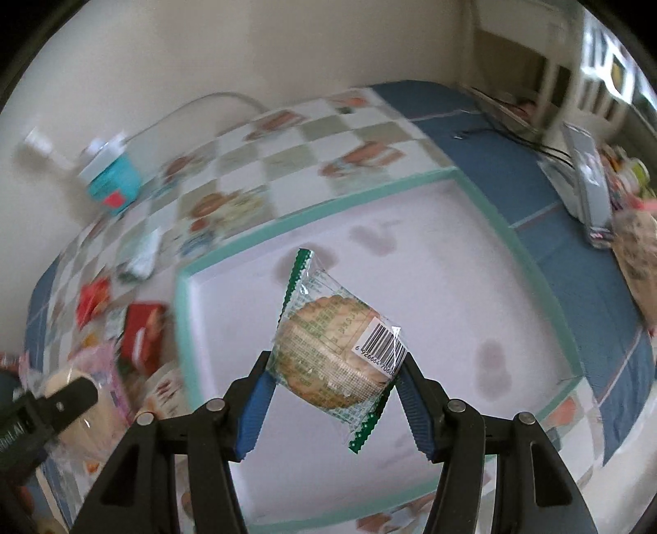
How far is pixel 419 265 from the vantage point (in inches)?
8.16

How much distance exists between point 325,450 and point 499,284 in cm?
19.8

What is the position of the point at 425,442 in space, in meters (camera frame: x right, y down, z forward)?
(0.030, 0.049, 0.067)

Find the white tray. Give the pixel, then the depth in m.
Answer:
(448,174), 0.218 m

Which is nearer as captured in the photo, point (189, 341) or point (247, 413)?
point (247, 413)

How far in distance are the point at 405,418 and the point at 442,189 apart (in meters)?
0.219

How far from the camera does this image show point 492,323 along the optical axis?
0.177 m

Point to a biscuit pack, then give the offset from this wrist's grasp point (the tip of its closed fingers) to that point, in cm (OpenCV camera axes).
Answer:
[333, 353], offset (-0.1, -1.3, -3.8)

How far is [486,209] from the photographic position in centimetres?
19.9

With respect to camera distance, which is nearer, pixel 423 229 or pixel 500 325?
pixel 500 325

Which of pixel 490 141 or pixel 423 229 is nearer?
pixel 423 229

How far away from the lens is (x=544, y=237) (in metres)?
0.202

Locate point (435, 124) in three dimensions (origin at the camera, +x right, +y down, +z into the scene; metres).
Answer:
(0.153, -0.247, 0.297)

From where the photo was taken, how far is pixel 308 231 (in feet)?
0.753

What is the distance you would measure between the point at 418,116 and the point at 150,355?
0.467 m

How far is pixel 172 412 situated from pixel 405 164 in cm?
34.8

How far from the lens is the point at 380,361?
9.7cm

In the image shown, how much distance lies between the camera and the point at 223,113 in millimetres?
343

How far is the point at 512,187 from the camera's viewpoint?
234 mm
